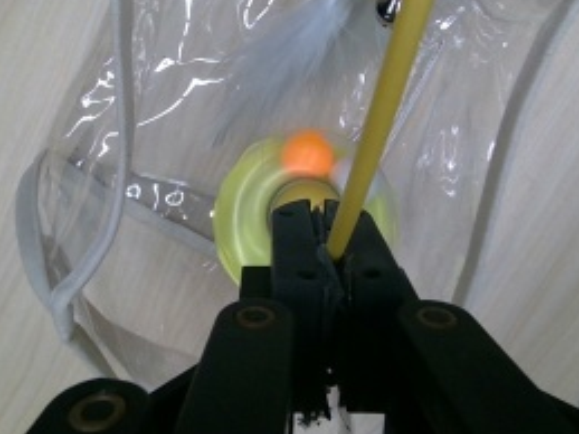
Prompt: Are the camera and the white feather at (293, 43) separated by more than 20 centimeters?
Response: Yes

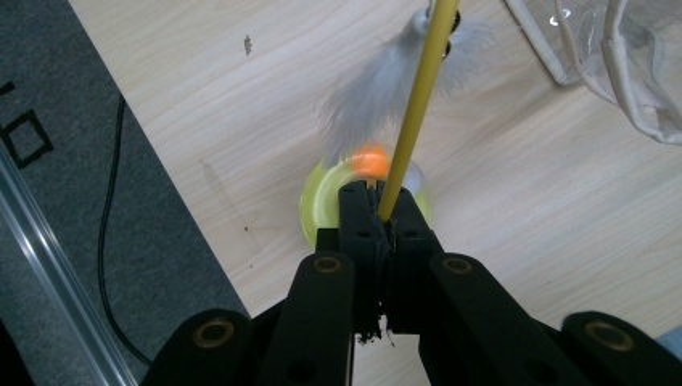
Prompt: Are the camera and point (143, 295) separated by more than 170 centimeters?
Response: No

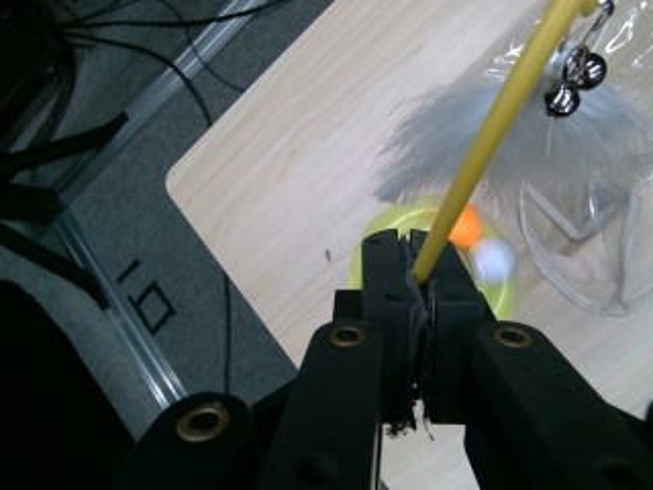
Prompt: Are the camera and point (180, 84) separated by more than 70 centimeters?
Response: Yes

